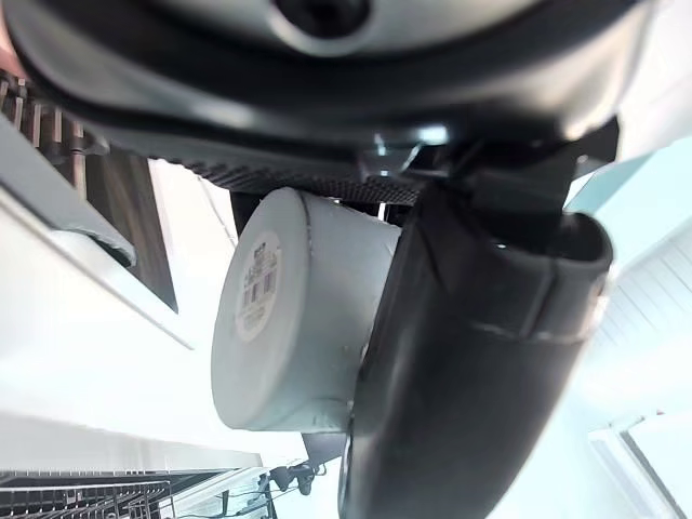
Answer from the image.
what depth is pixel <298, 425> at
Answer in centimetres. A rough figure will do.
8
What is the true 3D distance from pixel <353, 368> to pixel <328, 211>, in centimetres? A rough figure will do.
4
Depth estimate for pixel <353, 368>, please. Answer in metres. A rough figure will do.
0.08
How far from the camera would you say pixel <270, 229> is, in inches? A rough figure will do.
4
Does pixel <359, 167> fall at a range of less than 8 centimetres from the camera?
yes
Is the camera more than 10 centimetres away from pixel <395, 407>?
no
